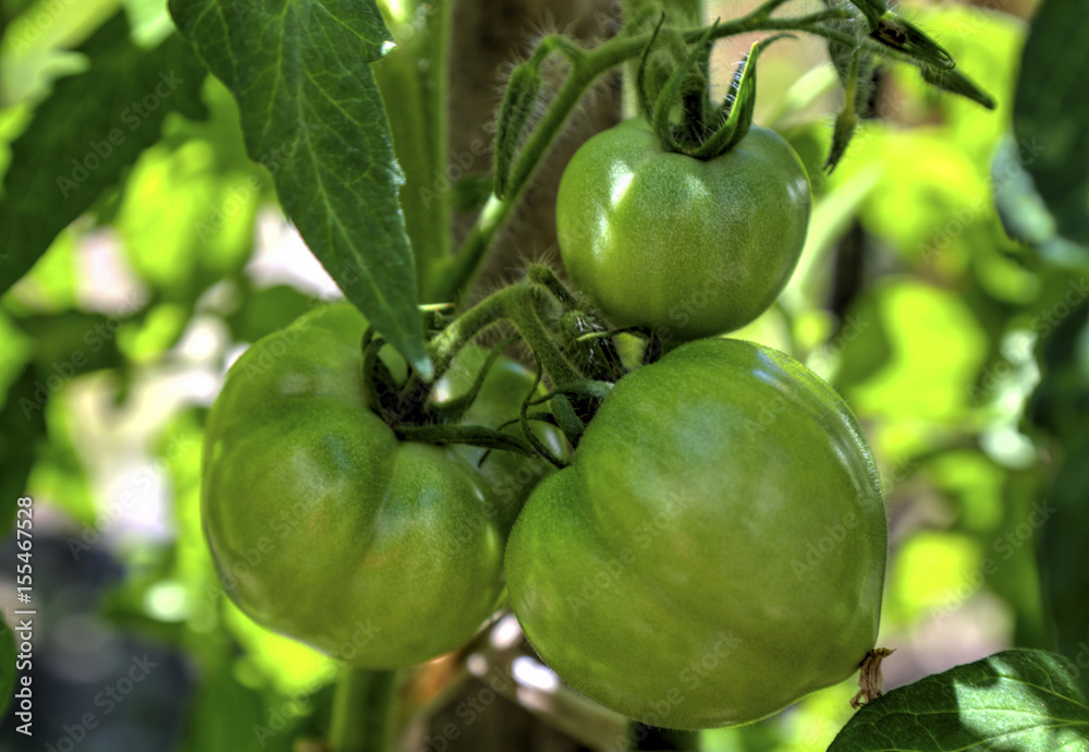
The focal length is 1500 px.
> Judging from the image, how far is the green sepal at 514,120 from the green tomato at 706,542?
9.3 centimeters
> Judging from the image, how far is the tomato cluster at 627,493 from pixel 351,265?
6.1 centimeters
> Judging from the image, how far is pixel 375,615 from pixel 754,529?
8.0 centimeters
> camera to the tomato cluster distance pls
25.7 centimeters
> Which of the two, the green tomato at 706,542 or the green sepal at 514,120, is further from the camera?
the green sepal
> How much farther into the scene does pixel 375,615 lie than pixel 754,529?
3.8 centimeters
> How much distance separates the camera from pixel 400,306?
24.0 centimeters
> What depth does the camera see pixel 351,265 at?
24.1 centimeters
